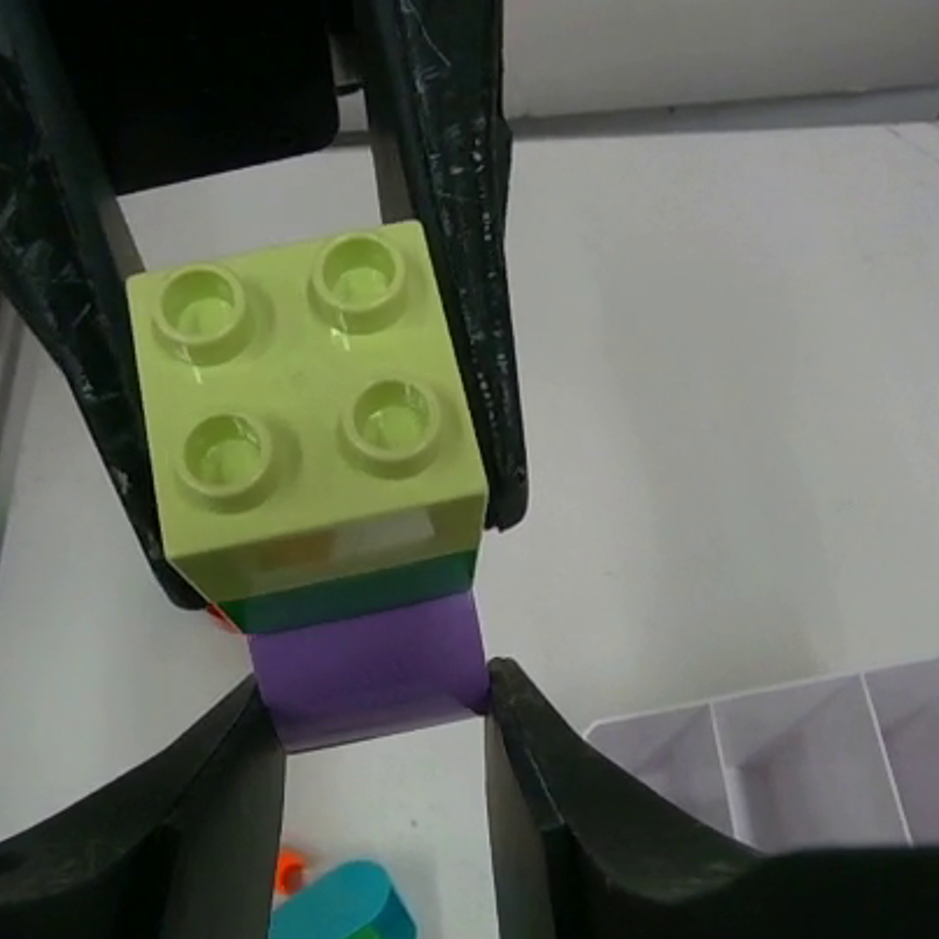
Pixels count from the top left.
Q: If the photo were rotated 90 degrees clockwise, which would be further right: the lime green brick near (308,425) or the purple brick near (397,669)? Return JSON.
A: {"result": "the lime green brick"}
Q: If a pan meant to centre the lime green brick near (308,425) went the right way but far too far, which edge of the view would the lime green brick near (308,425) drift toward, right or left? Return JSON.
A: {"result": "right"}
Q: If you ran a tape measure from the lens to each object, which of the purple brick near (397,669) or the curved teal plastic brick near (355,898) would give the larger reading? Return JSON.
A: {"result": "the curved teal plastic brick"}
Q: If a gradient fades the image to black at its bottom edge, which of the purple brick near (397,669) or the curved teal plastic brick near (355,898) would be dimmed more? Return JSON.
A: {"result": "the curved teal plastic brick"}
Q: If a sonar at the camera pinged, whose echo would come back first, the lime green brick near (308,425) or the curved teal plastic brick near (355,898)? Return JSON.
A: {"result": "the lime green brick"}
